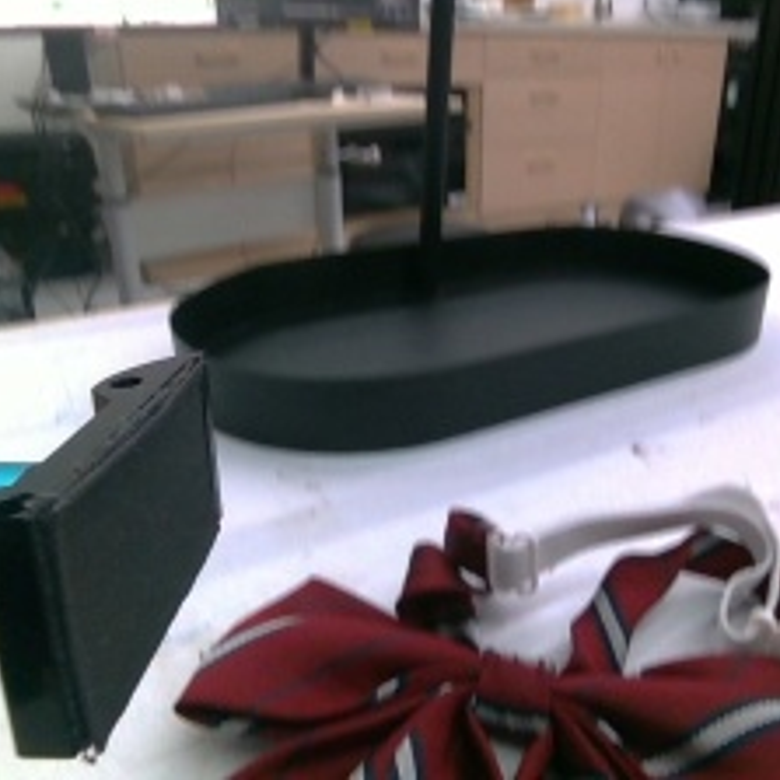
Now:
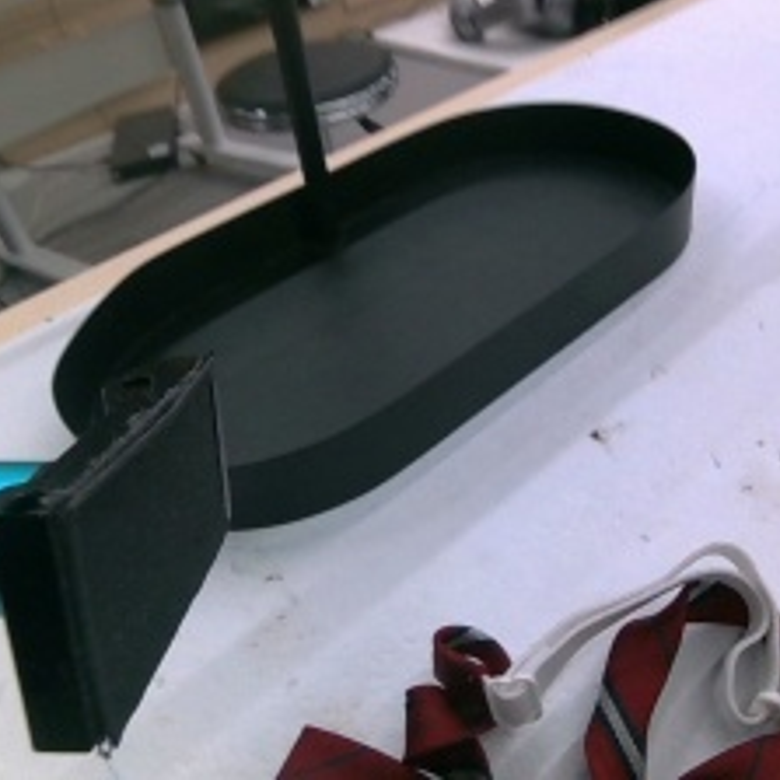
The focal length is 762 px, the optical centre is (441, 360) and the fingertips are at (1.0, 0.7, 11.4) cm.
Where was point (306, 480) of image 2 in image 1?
[354, 421]
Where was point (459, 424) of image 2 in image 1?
[508, 419]
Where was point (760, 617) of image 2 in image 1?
[764, 557]
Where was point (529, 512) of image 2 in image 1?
[560, 486]
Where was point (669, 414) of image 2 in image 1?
[710, 448]
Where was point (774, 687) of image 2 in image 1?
[768, 610]
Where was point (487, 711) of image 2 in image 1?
[486, 575]
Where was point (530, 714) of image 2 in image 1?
[525, 581]
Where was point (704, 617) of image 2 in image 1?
[707, 570]
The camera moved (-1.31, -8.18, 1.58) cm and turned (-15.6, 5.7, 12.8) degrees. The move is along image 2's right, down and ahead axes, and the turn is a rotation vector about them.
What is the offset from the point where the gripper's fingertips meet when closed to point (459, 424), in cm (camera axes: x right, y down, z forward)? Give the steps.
Match in image 1: (508, 419)
Lens distortion: small
Without the rotation = (508, 419) rotated by (15.6, -5.7, -12.8) degrees = (421, 203)
Parallax in y = 203 - 424 = -221 px
Pixels from centre = 203 - 360 = -157 px
Depth = (focal length × move down - pixels from centre × move ahead) / parallax = (762 × (-8.18) - (-157) × 1.58) / (-221) = (-6233.16 - (-248.06)) / (-221) = -5985.1 / (-221) = 27.1 cm
Right of the camera = (x - centre x) × depth / focal length = (459 - 441) × 27.1 / 762 = 0.6 cm
Down from the camera = (y - centre y) × depth / focal length = (424 - 360) × 27.1 / 762 = 2.3 cm
From the fingertips = (right, down, depth) - fingertips = (0.6, 2.3, 27.1) - (1.0, 0.7, 11.4) = (-0.4, 1.6, 15.7) cm
If I closed now, would that point be between the fingertips? no
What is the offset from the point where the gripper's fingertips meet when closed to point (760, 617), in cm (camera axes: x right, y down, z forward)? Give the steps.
Match in image 1: (764, 557)
Lens distortion: small
Without the rotation = (764, 557) rotated by (15.6, -5.7, -12.8) degrees = (684, 280)
Parallax in y = 280 - 617 = -337 px
Pixels from centre = 280 - 360 = -80 px
Depth = (focal length × move down - pixels from centre × move ahead) / parallax = (762 × (-8.18) - (-80) × 1.58) / (-337) = (-6233.16 - (-126.4)) / (-337) = -6106.76 / (-337) = 18.1 cm
Right of the camera = (x - centre x) × depth / focal length = (760 - 441) × 18.1 / 762 = 7.6 cm
Down from the camera = (y - centre y) × depth / focal length = (617 - 360) × 18.1 / 762 = 6.1 cm
From the fingertips = (right, down, depth) - fingertips = (7.6, 6.1, 18.1) - (1.0, 0.7, 11.4) = (6.6, 5.4, 6.7) cm
If I closed now, would that point be between the fingertips? no
